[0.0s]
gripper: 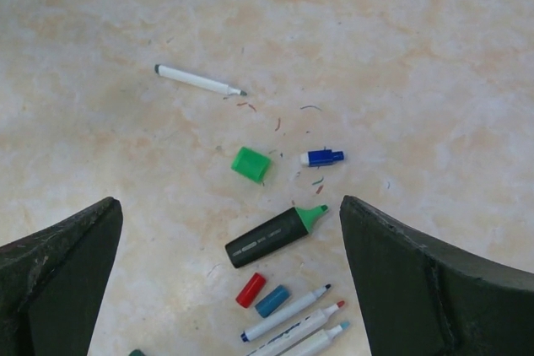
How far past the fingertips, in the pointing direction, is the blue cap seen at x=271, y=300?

26mm.

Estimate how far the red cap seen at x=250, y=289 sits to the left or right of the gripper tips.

Right 13mm.

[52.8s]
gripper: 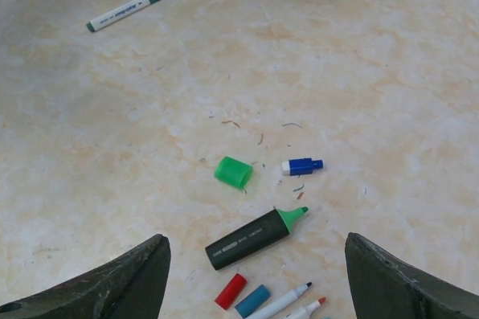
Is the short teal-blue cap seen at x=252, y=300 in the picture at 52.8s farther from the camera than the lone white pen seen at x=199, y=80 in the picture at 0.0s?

No.

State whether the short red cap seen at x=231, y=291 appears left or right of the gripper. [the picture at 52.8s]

Left.

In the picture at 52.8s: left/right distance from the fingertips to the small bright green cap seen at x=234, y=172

Left 27mm.

